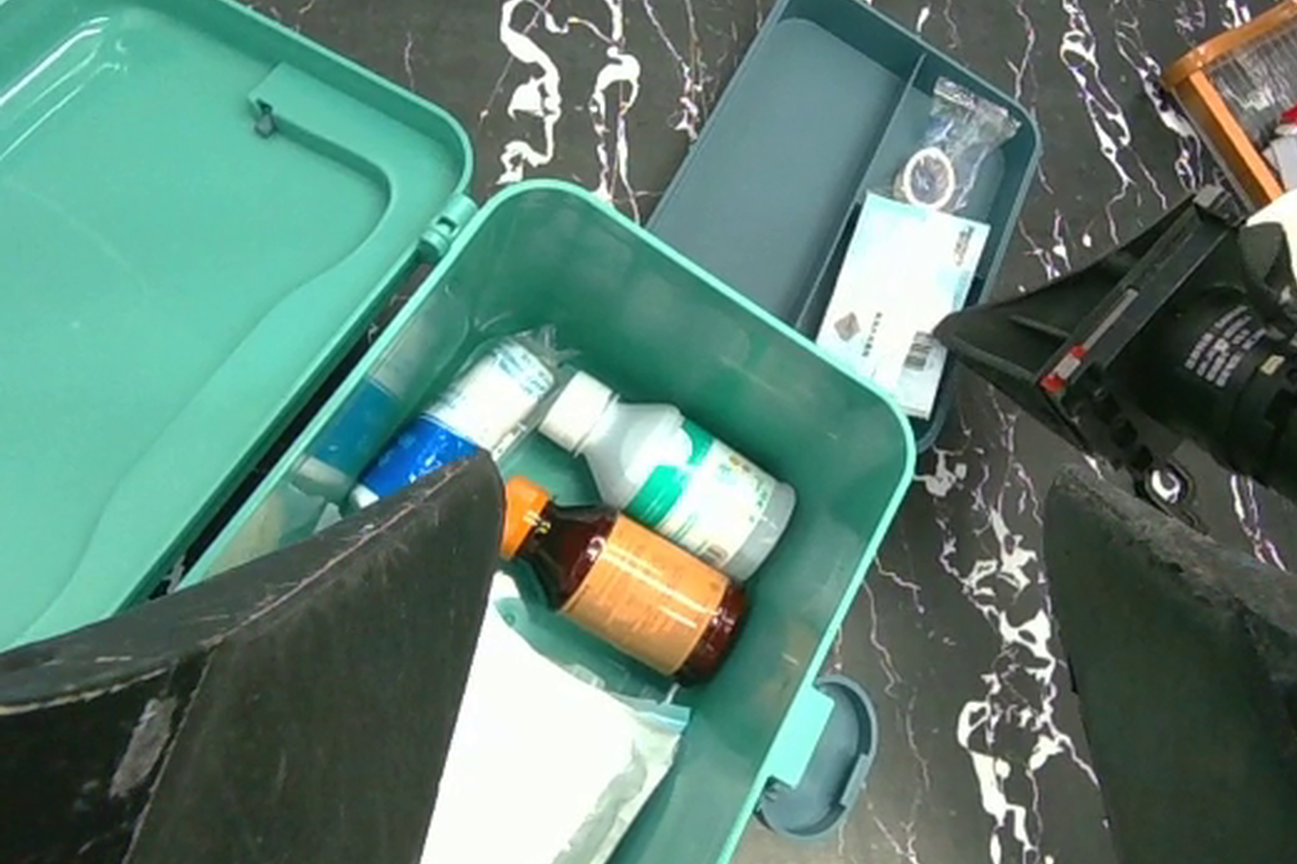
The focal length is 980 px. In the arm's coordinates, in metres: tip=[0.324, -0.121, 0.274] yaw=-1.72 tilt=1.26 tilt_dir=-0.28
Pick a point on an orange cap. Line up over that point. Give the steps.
Orange cap: pixel (529, 499)
Going straight down, the gripper lands at: (529, 630)
Gap right in the picture ≈ -0.009 m
Gap up in the picture ≈ 0.043 m
Picture right, in the arm's axes = (cos(yaw), sin(yaw)) = (cos(-1.72), sin(-1.72)) = (-0.149, -0.989)
Picture up, in the arm's axes = (-sin(yaw), cos(yaw)) = (0.989, -0.149)
Move = gap right × picture right + gap up × picture up = -0.009 × (-0.149, -0.989) + 0.043 × (0.989, -0.149) = (0.044, 0.002) m
New position = tip + move = (0.324, -0.121) + (0.044, 0.002) = (0.368, -0.119) m
Distance to move = √(0.044² + 0.002²) = 0.044 m
Already lined up (within 0.02 m)? 0.044 ≥ 0.02, so no
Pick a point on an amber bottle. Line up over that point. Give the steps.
Amber bottle: pixel (616, 578)
Going straight down, the gripper lands at: (529, 630)
Gap right in the picture ≈ 0.024 m
Gap up in the picture ≈ 0.016 m
Picture right, in the arm's axes = (cos(yaw), sin(yaw)) = (cos(-1.72), sin(-1.72)) = (-0.149, -0.989)
Picture up, in the arm's axes = (-sin(yaw), cos(yaw)) = (0.989, -0.149)
Move = gap right × picture right + gap up × picture up = 0.024 × (-0.149, -0.989) + 0.016 × (0.989, -0.149) = (0.012, -0.026) m
New position = tip + move = (0.324, -0.121) + (0.012, -0.026) = (0.336, -0.147) m
Distance to move = √(0.012² + (-0.026)²) = 0.029 m
Already lined up (within 0.02 m)? 0.029 ≥ 0.02, so no
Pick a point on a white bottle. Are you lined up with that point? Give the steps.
White bottle: pixel (660, 469)
Going straight down, the gripper lands at: (529, 630)
Gap right in the picture ≈ 0.038 m
Gap up in the picture ≈ 0.057 m
Picture right, in the arm's axes = (cos(yaw), sin(yaw)) = (cos(-1.72), sin(-1.72)) = (-0.149, -0.989)
Picture up, in the arm's axes = (-sin(yaw), cos(yaw)) = (0.989, -0.149)
Move = gap right × picture right + gap up × picture up = 0.038 × (-0.149, -0.989) + 0.057 × (0.989, -0.149) = (0.051, -0.046) m
New position = tip + move = (0.324, -0.121) + (0.051, -0.046) = (0.375, -0.167) m
Distance to move = √(0.051² + (-0.046)²) = 0.069 m
Lined up (within 0.02 m)? 0.069 ≥ 0.02, so no
